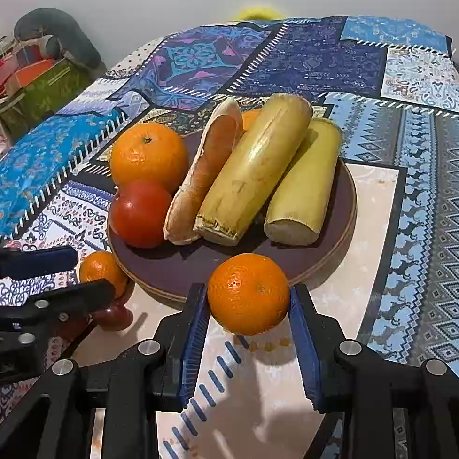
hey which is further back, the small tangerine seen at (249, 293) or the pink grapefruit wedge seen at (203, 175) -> The pink grapefruit wedge
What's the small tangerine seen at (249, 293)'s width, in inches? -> 1.3 in
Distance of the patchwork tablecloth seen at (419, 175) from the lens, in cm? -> 21.2 cm
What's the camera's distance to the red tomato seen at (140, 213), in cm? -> 17.7 cm
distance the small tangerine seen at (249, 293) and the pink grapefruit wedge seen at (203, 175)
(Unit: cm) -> 10.8 cm
